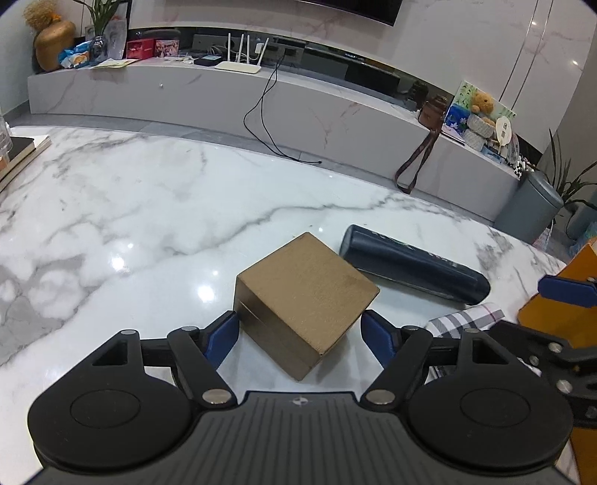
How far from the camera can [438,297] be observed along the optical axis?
0.720 ft

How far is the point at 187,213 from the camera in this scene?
220 millimetres

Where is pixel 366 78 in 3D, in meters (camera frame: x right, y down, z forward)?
(0.331, -0.844, 1.168)

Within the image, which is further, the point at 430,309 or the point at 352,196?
the point at 352,196

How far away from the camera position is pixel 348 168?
3.944ft

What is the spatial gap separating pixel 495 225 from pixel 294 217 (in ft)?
4.638

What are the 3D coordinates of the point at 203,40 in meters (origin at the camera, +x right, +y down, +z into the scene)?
(-0.483, -1.045, 1.046)

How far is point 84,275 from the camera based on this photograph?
15.4 cm

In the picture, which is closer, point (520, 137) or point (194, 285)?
point (194, 285)

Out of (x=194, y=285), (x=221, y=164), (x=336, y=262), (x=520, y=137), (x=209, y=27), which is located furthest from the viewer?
(x=520, y=137)

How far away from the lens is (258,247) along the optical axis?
0.698ft

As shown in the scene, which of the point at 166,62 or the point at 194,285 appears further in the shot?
the point at 166,62

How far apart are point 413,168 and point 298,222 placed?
1115 millimetres

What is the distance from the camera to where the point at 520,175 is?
1.072 metres

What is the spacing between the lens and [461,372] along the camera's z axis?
63mm

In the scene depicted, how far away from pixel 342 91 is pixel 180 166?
107.8cm

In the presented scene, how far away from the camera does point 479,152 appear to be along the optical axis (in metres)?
1.105

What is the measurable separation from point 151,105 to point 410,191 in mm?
1316

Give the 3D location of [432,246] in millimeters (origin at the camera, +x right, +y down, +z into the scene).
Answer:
(140, -3, 270)

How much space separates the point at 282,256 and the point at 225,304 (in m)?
0.055

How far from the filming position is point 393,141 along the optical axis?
1.101 m

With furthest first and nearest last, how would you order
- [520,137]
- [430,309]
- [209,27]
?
[520,137], [209,27], [430,309]

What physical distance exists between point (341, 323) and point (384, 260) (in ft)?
0.284
